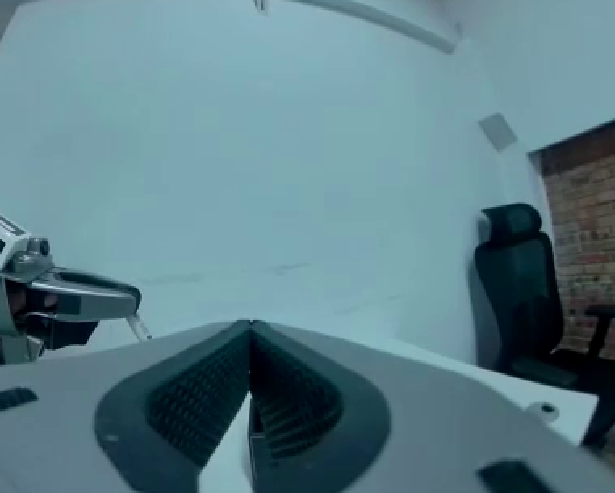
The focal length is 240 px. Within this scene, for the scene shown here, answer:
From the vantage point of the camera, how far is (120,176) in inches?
18.76

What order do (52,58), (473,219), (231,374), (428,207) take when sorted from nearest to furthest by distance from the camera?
(231,374), (52,58), (428,207), (473,219)

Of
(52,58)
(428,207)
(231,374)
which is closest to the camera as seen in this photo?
(231,374)

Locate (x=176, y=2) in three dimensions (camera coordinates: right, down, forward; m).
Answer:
(-0.422, -0.873, 0.528)

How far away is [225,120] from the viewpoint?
0.597 m

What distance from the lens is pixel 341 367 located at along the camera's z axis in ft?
0.268

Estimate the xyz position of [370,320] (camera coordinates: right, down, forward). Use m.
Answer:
(0.196, 0.228, 0.765)

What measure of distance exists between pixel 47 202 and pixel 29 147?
0.185m

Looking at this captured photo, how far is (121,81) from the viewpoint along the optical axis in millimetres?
466

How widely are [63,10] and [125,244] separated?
943 mm

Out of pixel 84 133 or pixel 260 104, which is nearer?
pixel 84 133

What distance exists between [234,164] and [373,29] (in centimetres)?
99.6

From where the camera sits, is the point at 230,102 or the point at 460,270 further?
the point at 460,270

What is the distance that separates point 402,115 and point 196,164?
816 millimetres

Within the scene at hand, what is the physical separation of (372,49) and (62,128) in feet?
3.962

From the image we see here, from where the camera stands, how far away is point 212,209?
578 millimetres

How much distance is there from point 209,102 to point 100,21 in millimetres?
540

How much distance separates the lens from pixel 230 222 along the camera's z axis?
1.956 ft

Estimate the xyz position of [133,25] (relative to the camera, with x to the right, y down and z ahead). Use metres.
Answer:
(-0.539, -0.727, 0.466)

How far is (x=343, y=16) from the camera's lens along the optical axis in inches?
32.84

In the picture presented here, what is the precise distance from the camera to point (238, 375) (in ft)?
0.333

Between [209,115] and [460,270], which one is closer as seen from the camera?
[209,115]

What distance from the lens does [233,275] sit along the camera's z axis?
23.46 inches
